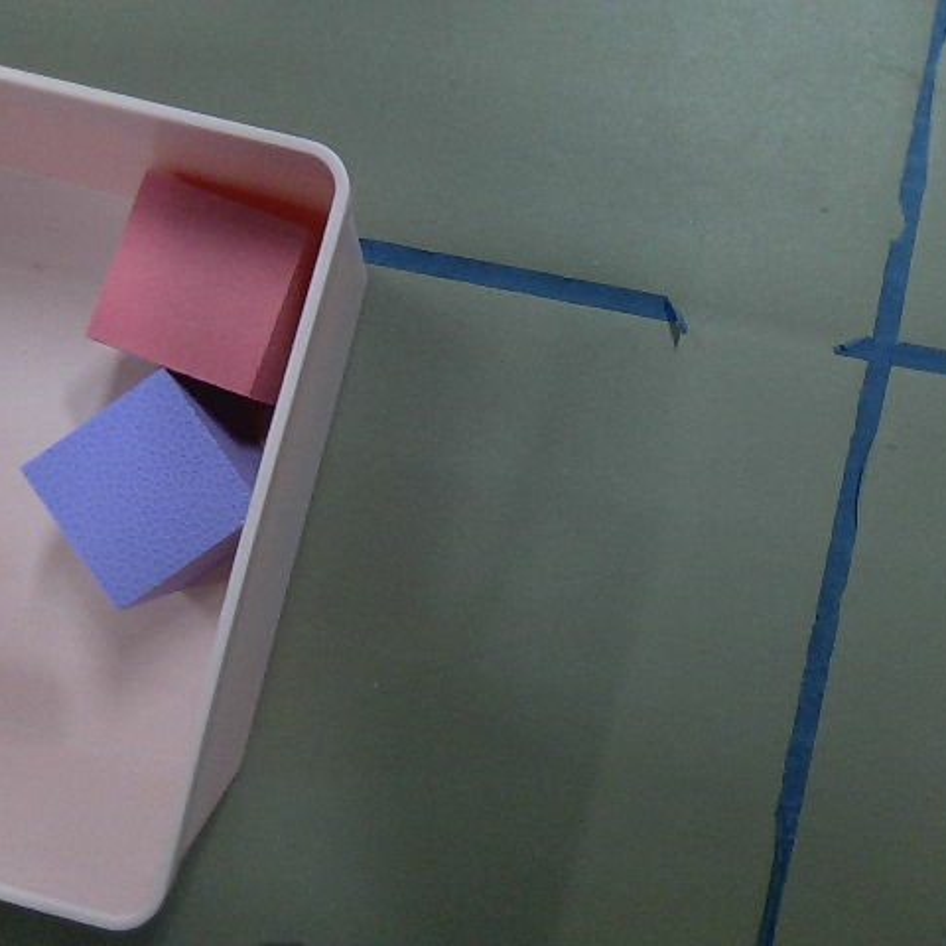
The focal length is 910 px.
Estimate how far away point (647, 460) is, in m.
0.371
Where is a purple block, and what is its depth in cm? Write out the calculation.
Position in the image: (148, 483)
Edge pixels: (75, 546), (231, 436)
Size in pixels = √((231 - 75)² + (546 - 436)²) = 191 px
Physical size ≈ 6.4 cm
Distance from the camera = focal length × physical size / size in pixels = 910 × 6.4 / 191 = 30.5 cm
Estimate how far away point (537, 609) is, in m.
0.371
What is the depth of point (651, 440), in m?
0.371
